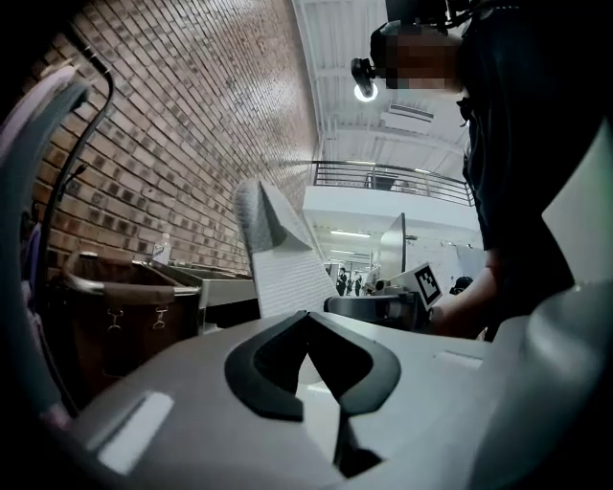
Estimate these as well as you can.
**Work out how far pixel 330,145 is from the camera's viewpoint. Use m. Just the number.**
4.25

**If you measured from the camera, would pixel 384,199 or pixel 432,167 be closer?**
pixel 384,199

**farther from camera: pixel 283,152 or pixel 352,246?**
pixel 352,246

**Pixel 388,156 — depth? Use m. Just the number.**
4.12

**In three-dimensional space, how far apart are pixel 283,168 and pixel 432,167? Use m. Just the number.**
5.47

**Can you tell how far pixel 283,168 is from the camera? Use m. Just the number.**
1.87

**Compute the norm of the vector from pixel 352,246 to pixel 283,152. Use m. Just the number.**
4.20

